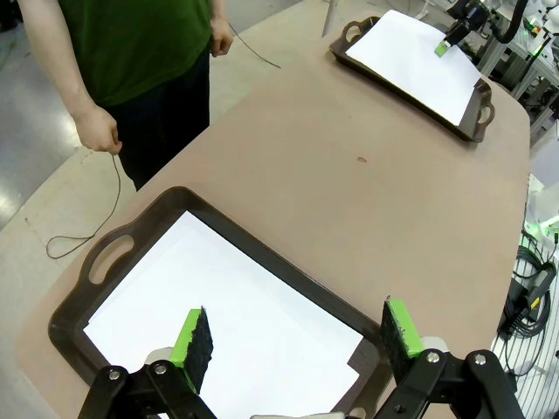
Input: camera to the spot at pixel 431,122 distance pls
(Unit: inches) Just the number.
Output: 23.3
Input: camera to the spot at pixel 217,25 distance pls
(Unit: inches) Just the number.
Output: 23.3
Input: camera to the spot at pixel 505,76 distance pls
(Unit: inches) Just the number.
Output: 67.8
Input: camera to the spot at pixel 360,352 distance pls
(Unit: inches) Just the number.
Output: 14.8
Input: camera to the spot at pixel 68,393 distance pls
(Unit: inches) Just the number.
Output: 12.0
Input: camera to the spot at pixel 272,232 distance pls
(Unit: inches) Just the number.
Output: 17.5
